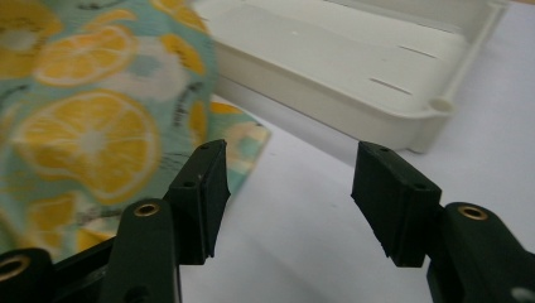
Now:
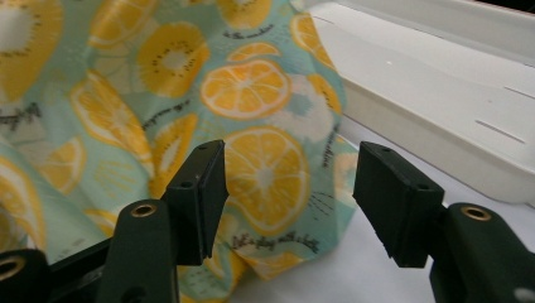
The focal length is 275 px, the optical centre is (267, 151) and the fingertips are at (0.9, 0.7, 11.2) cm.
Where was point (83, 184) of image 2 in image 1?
out of view
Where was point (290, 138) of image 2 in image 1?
[129, 99]
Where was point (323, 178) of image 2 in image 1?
[177, 138]
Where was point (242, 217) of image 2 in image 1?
[84, 189]
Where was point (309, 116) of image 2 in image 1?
[155, 76]
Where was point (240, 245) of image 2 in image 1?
[87, 220]
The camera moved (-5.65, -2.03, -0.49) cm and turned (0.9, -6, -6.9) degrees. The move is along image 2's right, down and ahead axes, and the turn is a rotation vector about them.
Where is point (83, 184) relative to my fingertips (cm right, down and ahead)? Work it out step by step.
Same point in image 1: out of view, so can't triangulate
Depth: about 13.7 cm
Right of the camera = (x - centre x) * depth / focal length = (83 - 267) * 13.7 / 275 = -9.2 cm
Down from the camera = (y - centre y) * depth / focal length = (184 - 151) * 13.7 / 275 = 1.6 cm
From the fingertips = (right, down, depth) - fingertips = (-9.2, 1.6, 13.7) - (0.9, 0.7, 11.2) = (-10.1, 0.9, 2.5) cm
Would closing now pinch that exact spot? no
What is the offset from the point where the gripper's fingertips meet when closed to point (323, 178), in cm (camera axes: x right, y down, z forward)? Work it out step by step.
Same point in image 1: (177, 138)
Lens distortion: small
Corrected for the turn = (177, 138) rotated by (-0.9, 6, 6.9) degrees = (210, 134)
Shift in x = 210 - 323 = -113 px
Pixels from centre = 210 - 267 = -57 px
Depth = (focal length * move right - pixels from centre * move ahead) / shift = (275 * (-5.65) - (-57) * (-0.49)) / (-113) = (-1553.75 - 27.93) / (-113) = -1581.68 / (-113) = 14.0 cm
Right of the camera = (x - centre x) * depth / focal length = (323 - 267) * 14.0 / 275 = 2.9 cm
Down from the camera = (y - centre y) * depth / focal length = (178 - 151) * 14.0 / 275 = 1.4 cm
From the fingertips = (right, down, depth) - fingertips = (2.9, 1.4, 14.0) - (0.9, 0.7, 11.2) = (2.0, 0.7, 2.8) cm
Would closing now pinch that exact spot? no
